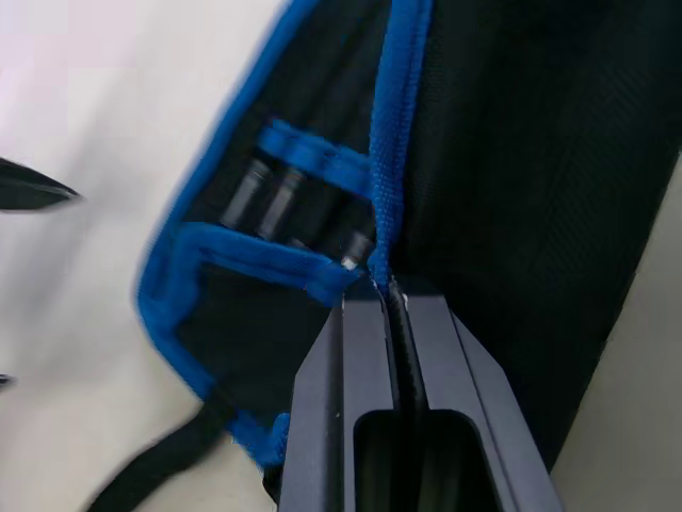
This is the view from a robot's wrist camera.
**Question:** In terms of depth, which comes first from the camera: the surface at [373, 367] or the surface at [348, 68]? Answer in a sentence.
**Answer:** The surface at [373, 367] is closer to the camera.

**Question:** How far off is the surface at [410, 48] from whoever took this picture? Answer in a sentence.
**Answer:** That's 104mm.

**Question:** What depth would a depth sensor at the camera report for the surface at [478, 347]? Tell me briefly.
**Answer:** Close to 69mm.

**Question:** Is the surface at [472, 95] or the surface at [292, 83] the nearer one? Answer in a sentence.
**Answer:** The closer one is the surface at [472, 95].

